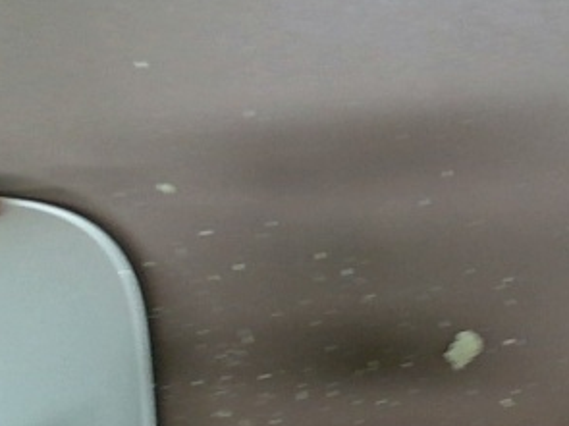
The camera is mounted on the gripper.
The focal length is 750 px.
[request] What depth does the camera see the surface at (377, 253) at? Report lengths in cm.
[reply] Looks like 34.5 centimeters.
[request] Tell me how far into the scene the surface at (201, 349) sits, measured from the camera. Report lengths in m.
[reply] Around 0.368 meters.
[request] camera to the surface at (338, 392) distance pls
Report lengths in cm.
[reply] Maybe 36.3 centimeters.
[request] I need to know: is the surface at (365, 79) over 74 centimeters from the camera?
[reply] Nope.
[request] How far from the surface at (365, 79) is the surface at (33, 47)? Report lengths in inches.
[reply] Close to 5.7 inches.
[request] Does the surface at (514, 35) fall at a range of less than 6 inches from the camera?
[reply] Nope.
